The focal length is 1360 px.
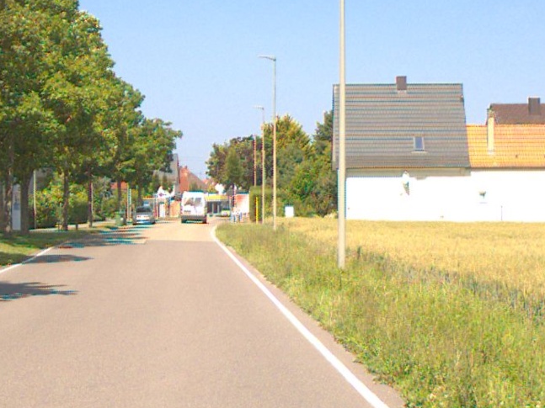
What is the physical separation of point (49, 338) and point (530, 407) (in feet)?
26.0

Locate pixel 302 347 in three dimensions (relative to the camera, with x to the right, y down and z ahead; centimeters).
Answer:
(34, 154, 1541)

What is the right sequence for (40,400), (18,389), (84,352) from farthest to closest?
(84,352) → (18,389) → (40,400)

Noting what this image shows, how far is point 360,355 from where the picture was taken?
14065 millimetres

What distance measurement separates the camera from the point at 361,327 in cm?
1579

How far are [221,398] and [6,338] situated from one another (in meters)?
5.34

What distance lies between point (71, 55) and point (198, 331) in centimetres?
4046

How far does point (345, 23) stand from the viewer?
29028 mm

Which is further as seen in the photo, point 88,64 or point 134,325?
point 88,64

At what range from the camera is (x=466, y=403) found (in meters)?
9.48

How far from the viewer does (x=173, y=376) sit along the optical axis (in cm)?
1254

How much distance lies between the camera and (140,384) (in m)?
11.9

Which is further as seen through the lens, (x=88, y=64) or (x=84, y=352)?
(x=88, y=64)

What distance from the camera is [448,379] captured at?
10.4 metres

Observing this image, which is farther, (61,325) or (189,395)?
(61,325)

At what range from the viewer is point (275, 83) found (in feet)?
210

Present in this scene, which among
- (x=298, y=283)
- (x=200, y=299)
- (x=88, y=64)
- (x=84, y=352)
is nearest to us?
(x=84, y=352)

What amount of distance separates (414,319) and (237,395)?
15.0 ft

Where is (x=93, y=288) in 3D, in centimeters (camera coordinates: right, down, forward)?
(-332, 151, 2516)

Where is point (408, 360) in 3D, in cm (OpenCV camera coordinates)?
(123, 135, 1236)

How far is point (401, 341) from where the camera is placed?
12575mm

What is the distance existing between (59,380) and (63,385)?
248mm

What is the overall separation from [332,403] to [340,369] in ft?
7.78
